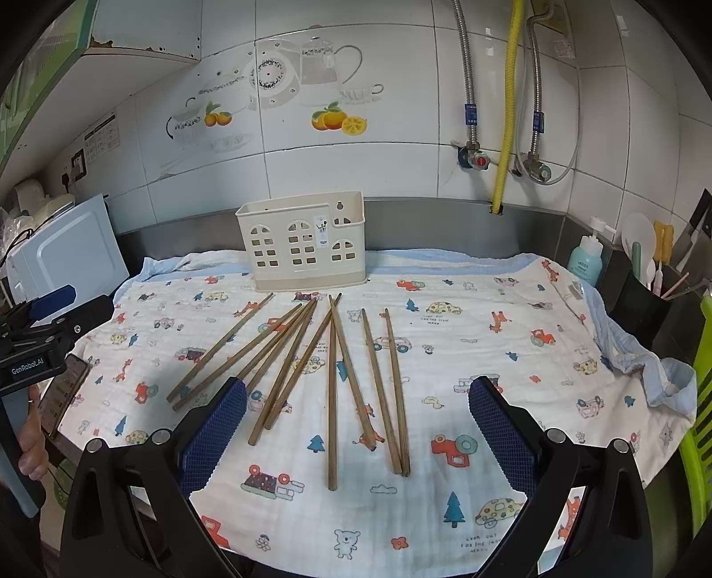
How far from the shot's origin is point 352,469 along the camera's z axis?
210 millimetres

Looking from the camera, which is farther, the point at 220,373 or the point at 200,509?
the point at 220,373

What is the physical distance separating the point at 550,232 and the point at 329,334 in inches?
20.18

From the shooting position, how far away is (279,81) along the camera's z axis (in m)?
0.365

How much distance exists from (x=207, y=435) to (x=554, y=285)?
52.9 centimetres

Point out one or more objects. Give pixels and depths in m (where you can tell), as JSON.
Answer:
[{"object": "green rack", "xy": [703, 400]}, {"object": "cream plastic utensil holder", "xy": [305, 240], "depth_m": 0.397}, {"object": "teal soap bottle", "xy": [585, 262], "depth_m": 0.344}, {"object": "black utensil pot", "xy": [641, 307]}, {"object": "white appliance", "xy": [67, 254]}, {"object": "cartoon-print cloth", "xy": [467, 338], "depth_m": 0.334}]

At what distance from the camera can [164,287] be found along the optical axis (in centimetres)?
48.8

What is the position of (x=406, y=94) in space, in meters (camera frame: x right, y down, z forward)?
(0.090, -0.369, 0.376)

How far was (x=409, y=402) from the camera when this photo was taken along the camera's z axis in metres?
0.266

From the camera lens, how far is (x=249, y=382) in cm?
29.6

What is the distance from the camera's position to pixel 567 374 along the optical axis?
263 mm

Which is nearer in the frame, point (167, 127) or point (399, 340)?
point (399, 340)

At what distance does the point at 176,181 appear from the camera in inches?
18.81

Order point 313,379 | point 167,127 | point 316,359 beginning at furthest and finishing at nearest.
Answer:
point 167,127, point 316,359, point 313,379

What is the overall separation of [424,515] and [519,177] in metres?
0.576

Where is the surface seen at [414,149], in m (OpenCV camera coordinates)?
(0.109, -0.281, 0.438)

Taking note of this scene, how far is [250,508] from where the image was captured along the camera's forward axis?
0.175 meters

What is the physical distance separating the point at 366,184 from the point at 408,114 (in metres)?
0.158
